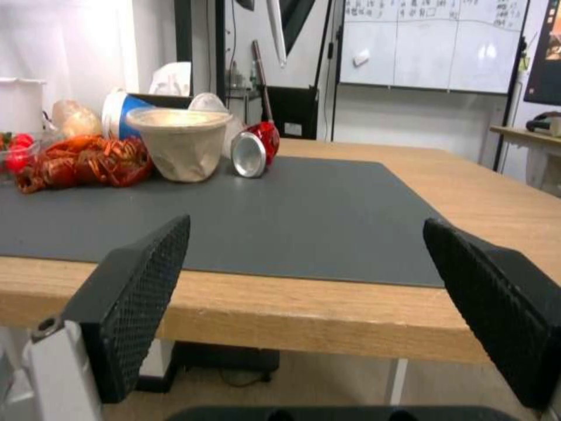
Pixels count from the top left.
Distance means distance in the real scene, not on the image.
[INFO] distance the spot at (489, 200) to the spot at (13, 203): 24.2 in
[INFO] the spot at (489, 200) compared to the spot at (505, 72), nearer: The spot at (489, 200)
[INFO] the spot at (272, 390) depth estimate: 43.7 in
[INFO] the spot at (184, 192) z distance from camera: 14.9 in
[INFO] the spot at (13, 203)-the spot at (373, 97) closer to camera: The spot at (13, 203)
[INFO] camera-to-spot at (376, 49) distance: 94.3 in
